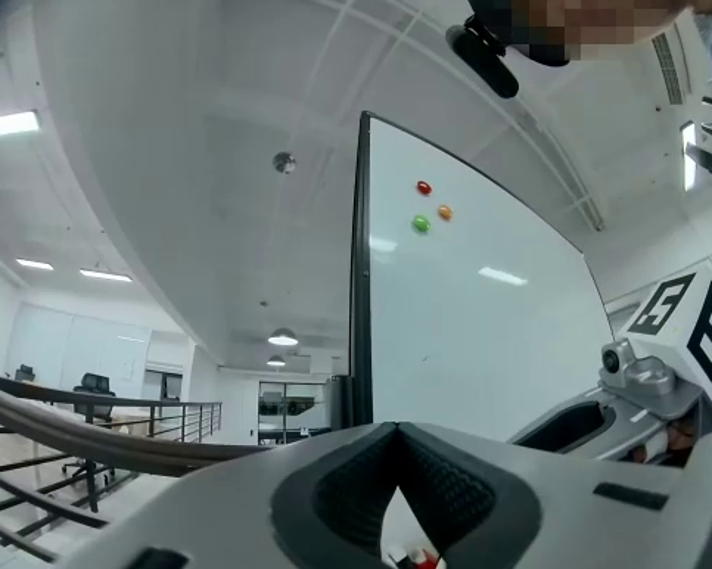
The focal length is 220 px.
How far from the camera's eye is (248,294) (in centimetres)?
423.2

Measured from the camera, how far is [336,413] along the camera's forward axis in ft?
0.54

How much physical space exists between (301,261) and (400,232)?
345.5 centimetres

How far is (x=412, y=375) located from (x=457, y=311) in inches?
4.66

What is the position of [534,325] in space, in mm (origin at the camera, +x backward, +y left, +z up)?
(-340, -342, -70)

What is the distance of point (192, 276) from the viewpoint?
3.25 m

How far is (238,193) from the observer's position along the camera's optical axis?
8.740 ft

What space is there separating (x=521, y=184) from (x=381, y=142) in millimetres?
3038

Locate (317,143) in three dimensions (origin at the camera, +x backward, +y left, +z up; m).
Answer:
(-2.204, 0.431, 1.468)

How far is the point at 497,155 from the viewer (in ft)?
7.00

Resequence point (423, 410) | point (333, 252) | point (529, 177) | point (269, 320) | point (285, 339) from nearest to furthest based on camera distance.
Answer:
point (423, 410) < point (529, 177) < point (333, 252) < point (285, 339) < point (269, 320)

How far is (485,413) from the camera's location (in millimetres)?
217

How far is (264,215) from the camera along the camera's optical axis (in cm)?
294.1

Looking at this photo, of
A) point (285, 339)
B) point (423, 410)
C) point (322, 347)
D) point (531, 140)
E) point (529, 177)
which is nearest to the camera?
point (423, 410)

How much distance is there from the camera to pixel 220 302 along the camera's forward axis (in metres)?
4.05

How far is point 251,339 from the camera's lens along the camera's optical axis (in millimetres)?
5215

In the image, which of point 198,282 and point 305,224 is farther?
point 198,282

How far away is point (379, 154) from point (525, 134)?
255.7 centimetres

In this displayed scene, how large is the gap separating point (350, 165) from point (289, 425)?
532.0 cm

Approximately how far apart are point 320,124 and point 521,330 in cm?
249.0

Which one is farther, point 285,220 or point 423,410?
point 285,220

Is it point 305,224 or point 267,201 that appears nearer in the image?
point 267,201

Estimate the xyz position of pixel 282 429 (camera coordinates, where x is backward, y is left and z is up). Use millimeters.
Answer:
(-4637, 1893, -3395)
